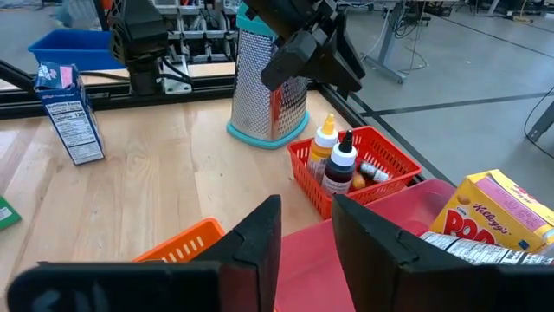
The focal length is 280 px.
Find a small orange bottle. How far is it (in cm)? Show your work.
Pixel: (324, 142)
Edge pixels: (311, 174), (334, 116)
Size in pixels = √((334 - 311)² + (174 - 116)²) = 62 px
Physical size ≈ 8.2 cm
Depth = focal length · physical size / size in pixels = 280 · 8.2 / 62 = 37.0 cm
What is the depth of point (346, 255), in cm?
8.9
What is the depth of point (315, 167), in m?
0.36
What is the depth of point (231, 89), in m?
0.58
